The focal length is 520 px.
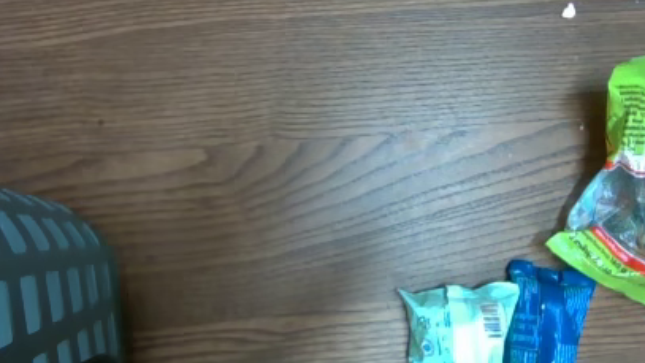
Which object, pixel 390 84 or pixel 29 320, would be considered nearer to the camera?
pixel 29 320

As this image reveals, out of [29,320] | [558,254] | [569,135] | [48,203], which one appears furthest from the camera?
[569,135]

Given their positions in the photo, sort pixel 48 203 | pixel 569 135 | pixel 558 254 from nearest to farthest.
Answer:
1. pixel 48 203
2. pixel 558 254
3. pixel 569 135

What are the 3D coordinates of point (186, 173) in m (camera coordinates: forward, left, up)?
(0.379, 0.094, 0.005)

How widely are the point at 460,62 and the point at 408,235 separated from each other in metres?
0.134

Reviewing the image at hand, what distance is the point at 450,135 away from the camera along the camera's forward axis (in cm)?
37.5

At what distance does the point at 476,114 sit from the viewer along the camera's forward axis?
1.231 feet

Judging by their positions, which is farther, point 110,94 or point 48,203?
point 110,94

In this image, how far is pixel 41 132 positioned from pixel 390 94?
24.5cm

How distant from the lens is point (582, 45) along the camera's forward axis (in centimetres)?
37.6

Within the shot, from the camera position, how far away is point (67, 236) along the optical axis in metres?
0.297

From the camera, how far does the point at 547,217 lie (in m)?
0.369

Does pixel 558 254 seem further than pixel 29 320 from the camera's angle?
Yes

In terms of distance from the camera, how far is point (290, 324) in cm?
37.0

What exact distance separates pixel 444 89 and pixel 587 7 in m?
0.131

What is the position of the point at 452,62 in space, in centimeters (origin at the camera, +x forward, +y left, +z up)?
(37.8, -9.7, 8.9)

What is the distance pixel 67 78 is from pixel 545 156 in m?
0.349

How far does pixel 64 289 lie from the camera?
0.885 feet

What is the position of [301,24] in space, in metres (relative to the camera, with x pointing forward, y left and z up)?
(0.383, 0.013, 0.114)

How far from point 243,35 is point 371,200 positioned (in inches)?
5.90

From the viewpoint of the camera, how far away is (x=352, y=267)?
1.219 ft

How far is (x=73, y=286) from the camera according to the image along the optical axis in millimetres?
283

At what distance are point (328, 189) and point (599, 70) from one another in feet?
0.744
